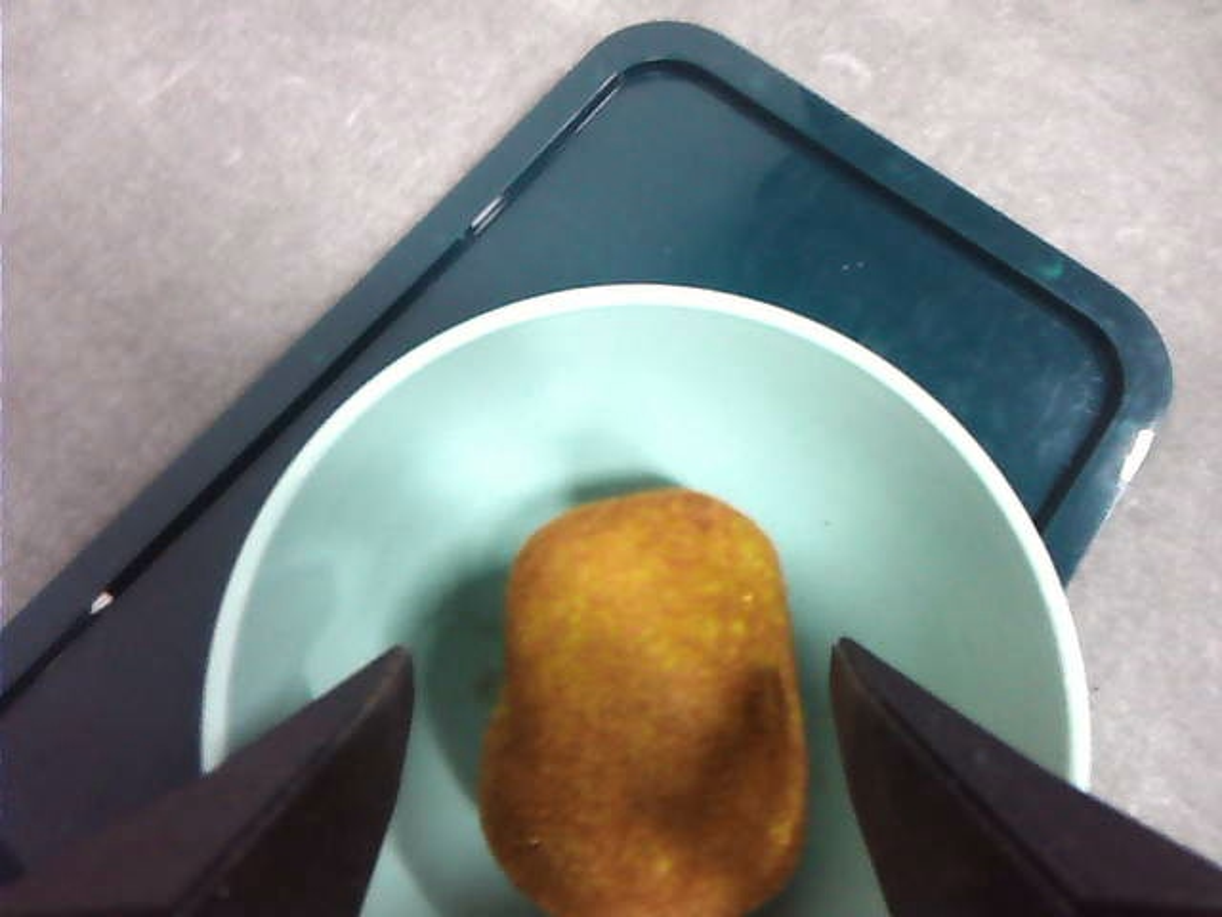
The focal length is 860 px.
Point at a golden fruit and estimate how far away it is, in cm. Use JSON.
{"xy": [642, 696], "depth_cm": 13.1}
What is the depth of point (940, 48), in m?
0.238
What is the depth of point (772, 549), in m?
0.162
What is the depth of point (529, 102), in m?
0.225
